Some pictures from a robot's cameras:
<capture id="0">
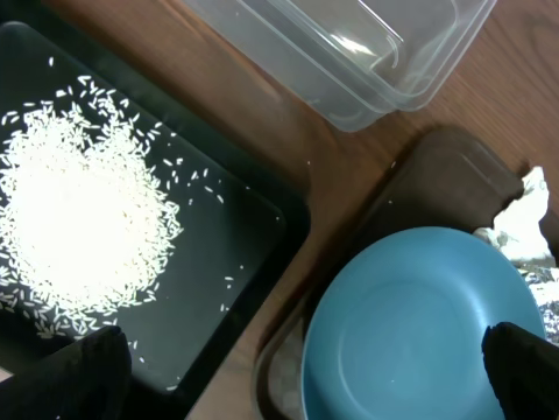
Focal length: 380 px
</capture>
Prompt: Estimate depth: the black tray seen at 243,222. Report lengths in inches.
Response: about 11.5 inches

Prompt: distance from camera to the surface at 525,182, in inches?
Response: about 13.1 inches

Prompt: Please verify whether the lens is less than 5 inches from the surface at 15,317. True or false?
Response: false

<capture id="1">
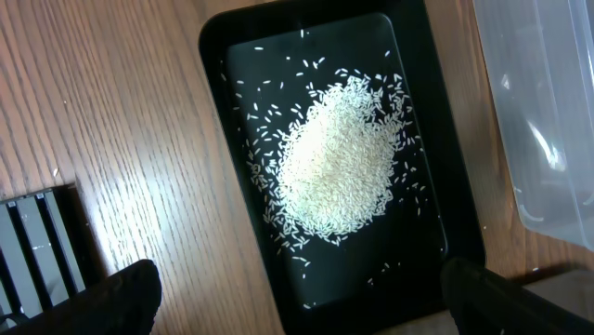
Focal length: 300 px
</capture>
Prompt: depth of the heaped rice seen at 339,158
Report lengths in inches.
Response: about 10.9 inches

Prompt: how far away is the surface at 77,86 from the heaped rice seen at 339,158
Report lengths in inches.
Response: about 9.0 inches

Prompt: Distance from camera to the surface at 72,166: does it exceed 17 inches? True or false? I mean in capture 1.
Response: false

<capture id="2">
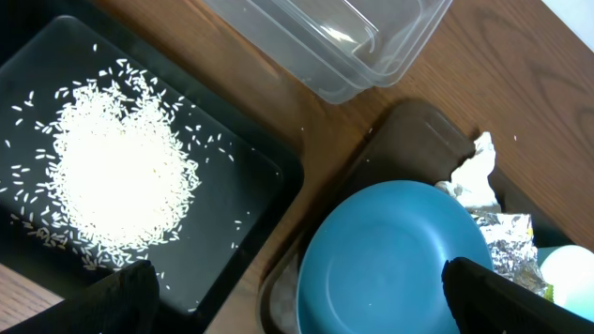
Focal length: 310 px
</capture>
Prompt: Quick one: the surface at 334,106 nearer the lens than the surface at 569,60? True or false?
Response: true

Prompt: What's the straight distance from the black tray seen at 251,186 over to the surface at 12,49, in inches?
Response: about 8.9 inches

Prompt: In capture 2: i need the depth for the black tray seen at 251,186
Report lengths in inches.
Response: about 11.4 inches

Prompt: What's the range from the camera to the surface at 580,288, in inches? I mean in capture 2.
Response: about 12.1 inches

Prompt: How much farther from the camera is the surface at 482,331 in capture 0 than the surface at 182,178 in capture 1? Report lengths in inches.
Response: 2.1 inches

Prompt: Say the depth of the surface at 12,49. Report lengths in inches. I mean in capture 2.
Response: about 9.9 inches

